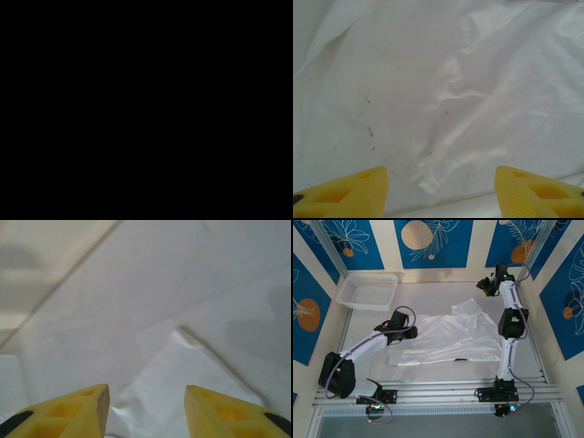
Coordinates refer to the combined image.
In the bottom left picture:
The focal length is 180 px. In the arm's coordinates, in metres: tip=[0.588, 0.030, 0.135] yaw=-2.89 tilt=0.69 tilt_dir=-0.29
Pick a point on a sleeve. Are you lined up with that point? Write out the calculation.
Sleeve: pixel (182, 370)
Going straight down, the gripper lands at: (210, 349)
Gap right in the picture ≈ -0.031 m
Gap up in the picture ≈ -0.029 m
Picture right, in the arm's axes = (cos(yaw), sin(yaw)) = (cos(-2.89), sin(-2.89)) = (-0.969, -0.249)
Picture up, in the arm's axes = (-sin(yaw), cos(yaw)) = (0.249, -0.969)
Move = gap right × picture right + gap up × picture up = -0.031 × (-0.969, -0.249) + (-0.029) × (0.249, -0.969) = (0.023, 0.036) m
New position = tip + move = (0.588, 0.030) + (0.023, 0.036) = (0.611, 0.066) m
Length of the move = √(0.023² + 0.036²) = 0.043 m
Lined up (within 0.02 m)? 0.043 ≥ 0.02, so no
